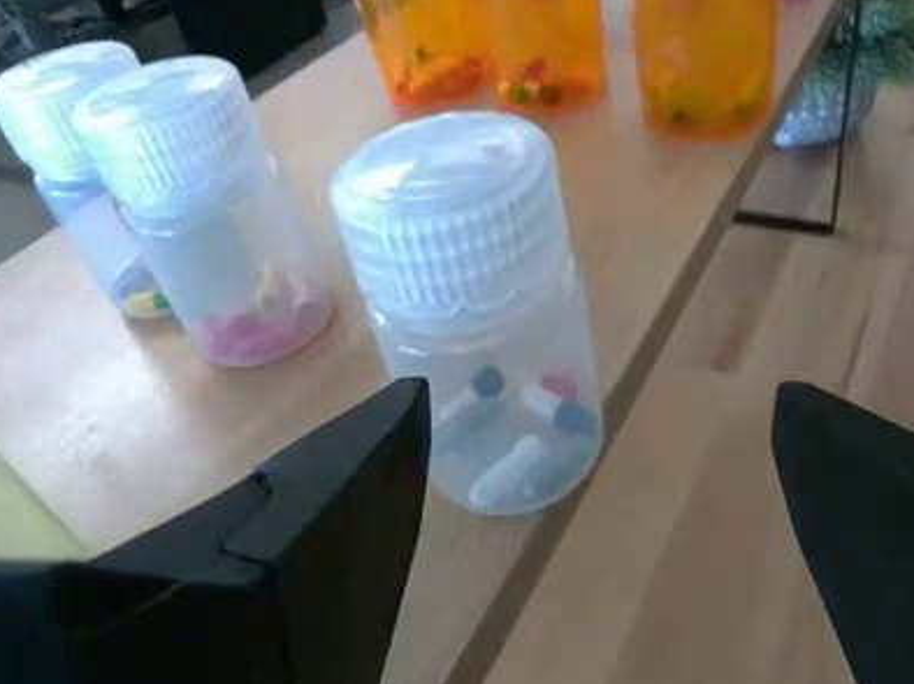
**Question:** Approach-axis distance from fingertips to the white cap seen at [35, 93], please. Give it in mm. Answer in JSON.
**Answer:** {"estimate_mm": 66}

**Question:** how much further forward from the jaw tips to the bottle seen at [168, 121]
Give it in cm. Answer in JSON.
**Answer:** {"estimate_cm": 4.6}

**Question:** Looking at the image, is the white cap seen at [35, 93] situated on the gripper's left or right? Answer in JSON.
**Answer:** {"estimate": "left"}

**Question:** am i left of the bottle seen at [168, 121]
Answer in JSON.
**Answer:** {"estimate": false}

